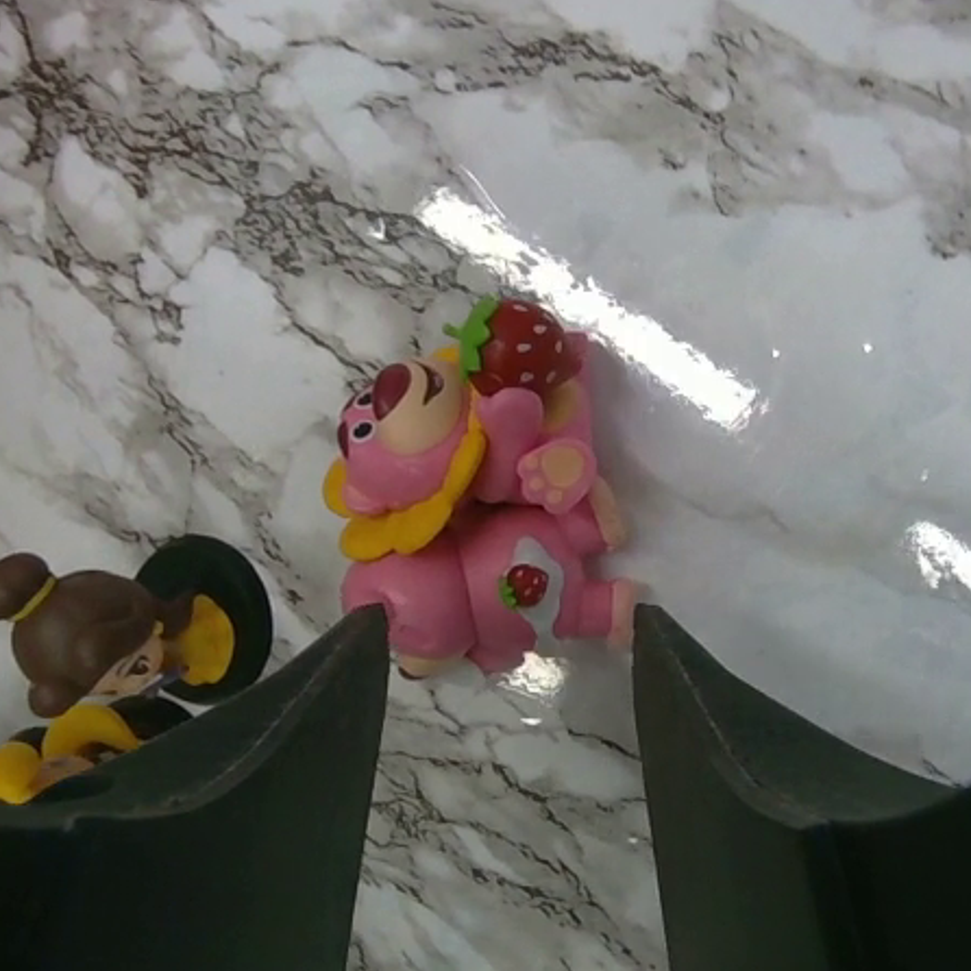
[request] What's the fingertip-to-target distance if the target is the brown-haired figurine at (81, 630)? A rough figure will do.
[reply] Approximately 4 inches
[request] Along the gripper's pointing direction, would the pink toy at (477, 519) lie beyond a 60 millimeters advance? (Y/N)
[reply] N
